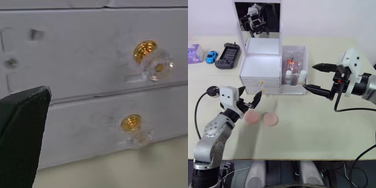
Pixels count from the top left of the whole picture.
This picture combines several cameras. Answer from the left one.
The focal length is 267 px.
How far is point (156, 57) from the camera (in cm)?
14.4
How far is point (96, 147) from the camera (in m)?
0.174
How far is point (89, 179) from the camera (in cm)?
17.0
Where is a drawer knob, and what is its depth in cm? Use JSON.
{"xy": [146, 52], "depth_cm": 14.1}
